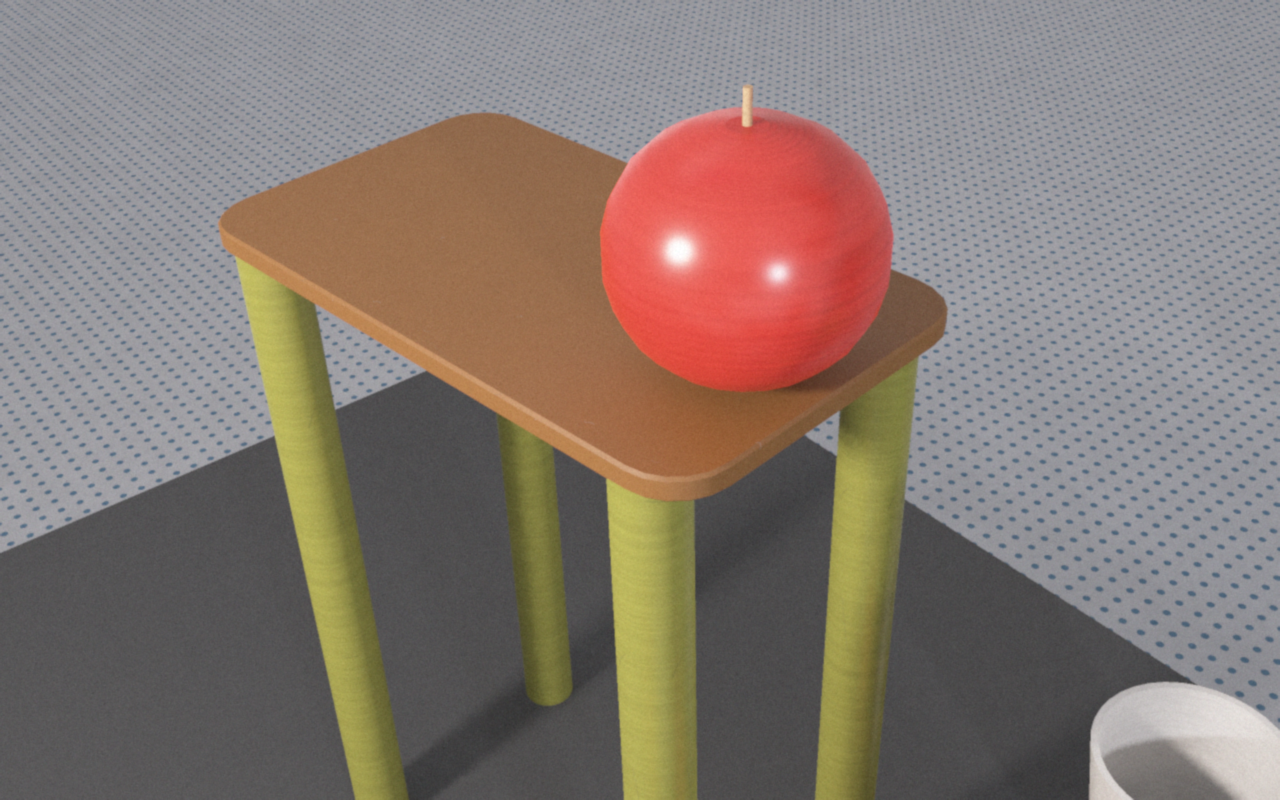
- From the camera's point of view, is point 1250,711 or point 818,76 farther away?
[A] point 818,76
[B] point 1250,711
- A
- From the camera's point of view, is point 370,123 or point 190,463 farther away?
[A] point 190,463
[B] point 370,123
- B
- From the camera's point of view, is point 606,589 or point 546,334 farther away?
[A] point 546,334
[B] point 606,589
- B
